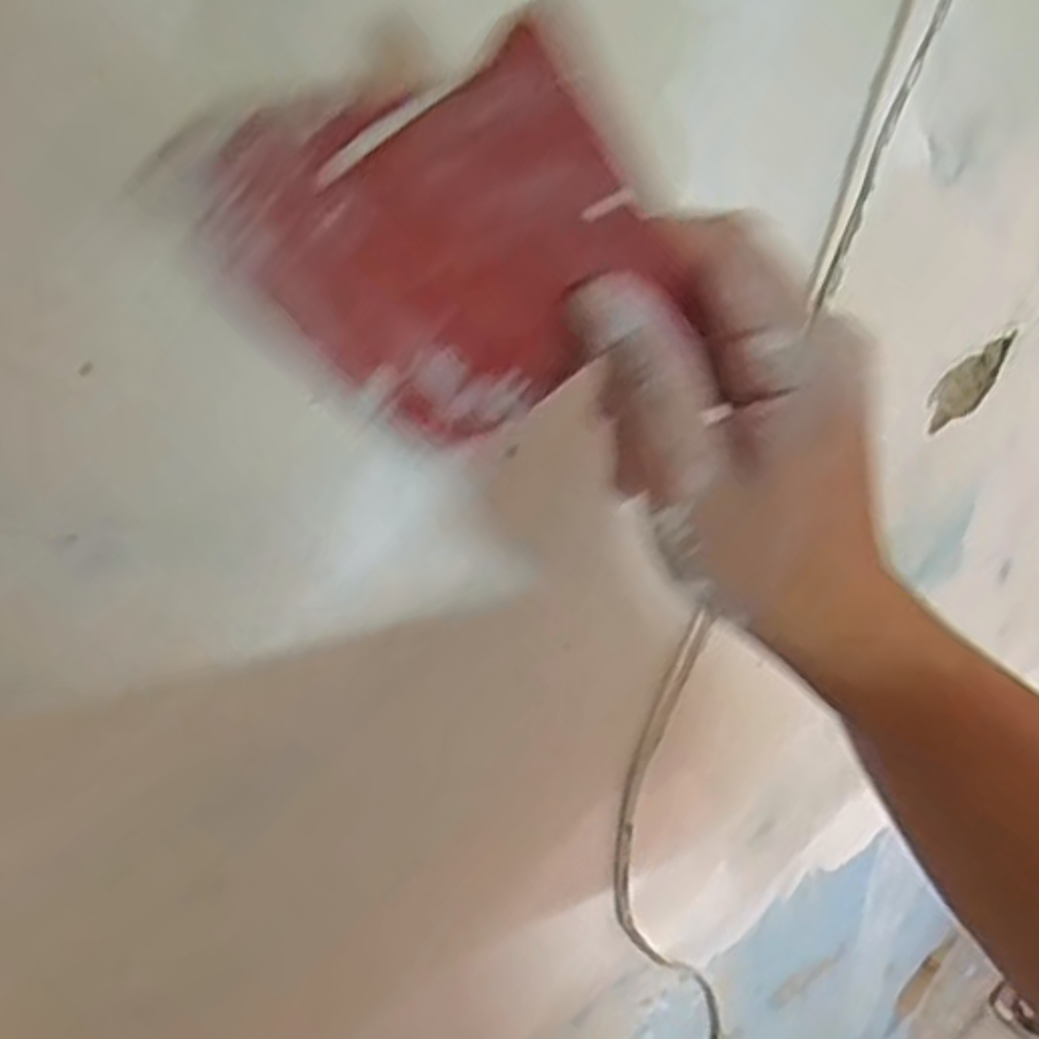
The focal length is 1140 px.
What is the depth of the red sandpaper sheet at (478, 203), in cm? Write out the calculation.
Opposite edges: (298, 101), (490, 434)
Real size ≈ 10.2 cm
Apparent size = √((490 − 298)² + (434 − 101)²) = 384 px
Distance from the camera = focal length × real size / apparent size = 1140 × 10.2 / 384 = 30.3 cm
